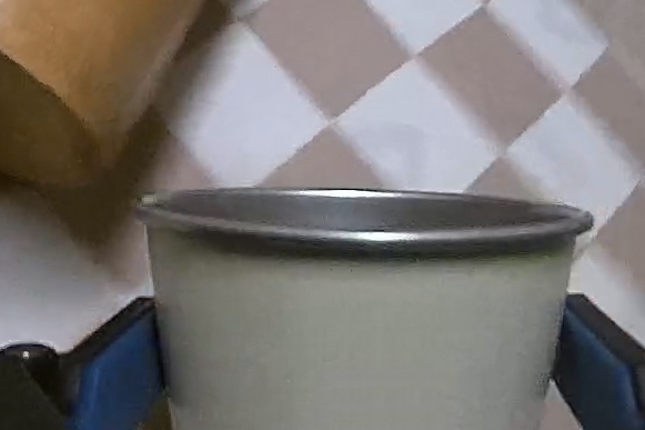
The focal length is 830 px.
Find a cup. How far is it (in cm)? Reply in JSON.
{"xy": [358, 351], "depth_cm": 10.5}
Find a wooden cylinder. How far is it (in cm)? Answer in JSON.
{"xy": [30, 10], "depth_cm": 14.5}
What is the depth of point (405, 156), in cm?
24.0
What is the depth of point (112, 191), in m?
0.20
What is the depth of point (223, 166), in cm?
21.7
